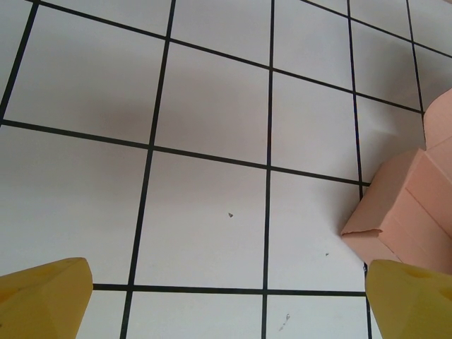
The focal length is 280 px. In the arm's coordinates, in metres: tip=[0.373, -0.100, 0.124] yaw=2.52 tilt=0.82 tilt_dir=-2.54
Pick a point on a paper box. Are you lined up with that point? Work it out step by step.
Paper box: at (418, 203)
Spot straight below the gripper: (171, 263)
Gap right in the image ≈ 0.232 m
Gap up in the image ≈ 0.054 m
Image right, in the arm's axes = (cos(yaw), sin(yaw)) = (cos(2.52), sin(2.52)) = (-0.813, 0.582)
Image up, in the arm's axes = (-sin(yaw), cos(yaw)) = (-0.582, -0.813)
Move = gap right × image right + gap up × image up = 0.232 × (-0.813, 0.582) + 0.054 × (-0.582, -0.813) = (-0.220, 0.091) m
New position = tip + move = (0.373, -0.100) + (-0.220, 0.091) = (0.153, -0.009) m
Distance to move = √((-0.220)² + 0.091²) = 0.238 m
Lined up (within 0.02 m)? 0.238 ≥ 0.02, so no
